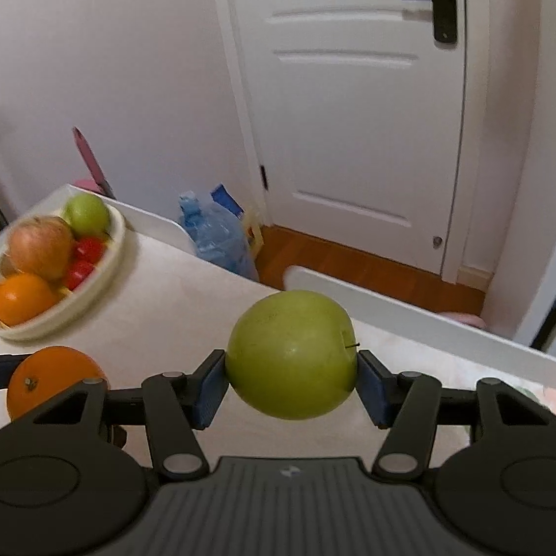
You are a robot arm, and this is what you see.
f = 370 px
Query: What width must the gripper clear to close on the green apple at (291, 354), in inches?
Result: 1.8 inches
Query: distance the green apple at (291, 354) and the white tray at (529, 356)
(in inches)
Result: 6.3 inches
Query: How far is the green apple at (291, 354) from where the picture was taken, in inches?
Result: 4.4 inches
